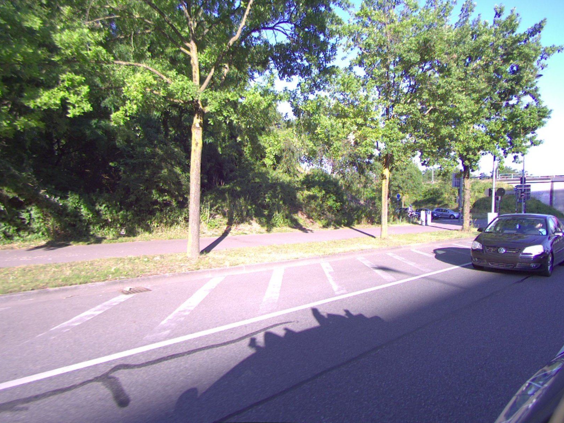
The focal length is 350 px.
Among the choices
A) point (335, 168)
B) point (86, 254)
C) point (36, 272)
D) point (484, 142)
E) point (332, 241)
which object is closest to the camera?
point (36, 272)

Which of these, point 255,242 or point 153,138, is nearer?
point 255,242

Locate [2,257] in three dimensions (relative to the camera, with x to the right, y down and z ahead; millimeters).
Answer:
(-7003, 1121, 8317)

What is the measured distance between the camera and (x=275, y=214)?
19161mm

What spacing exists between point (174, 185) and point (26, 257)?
663 centimetres

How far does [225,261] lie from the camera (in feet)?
28.4

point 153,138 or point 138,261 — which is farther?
point 153,138

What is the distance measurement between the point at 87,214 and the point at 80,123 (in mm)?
3724

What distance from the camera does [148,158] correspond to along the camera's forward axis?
45.9ft

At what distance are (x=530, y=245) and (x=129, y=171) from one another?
43.2 ft

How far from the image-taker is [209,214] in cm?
1771

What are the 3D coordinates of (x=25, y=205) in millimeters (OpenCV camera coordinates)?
(-8730, -200, 11317)

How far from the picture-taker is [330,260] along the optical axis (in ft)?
34.3

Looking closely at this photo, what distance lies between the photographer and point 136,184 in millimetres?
13555

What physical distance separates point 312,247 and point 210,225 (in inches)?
227

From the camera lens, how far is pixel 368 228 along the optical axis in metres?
20.9

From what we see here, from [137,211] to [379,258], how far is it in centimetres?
960

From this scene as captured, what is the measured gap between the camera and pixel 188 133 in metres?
17.5

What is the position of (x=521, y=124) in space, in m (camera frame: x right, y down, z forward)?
(11.94, -4.18, 18.43)

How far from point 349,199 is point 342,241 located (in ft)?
47.5

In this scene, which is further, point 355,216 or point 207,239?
point 355,216

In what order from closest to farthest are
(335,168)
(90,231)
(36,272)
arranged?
(36,272) → (90,231) → (335,168)

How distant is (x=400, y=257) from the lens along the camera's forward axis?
11.2 metres
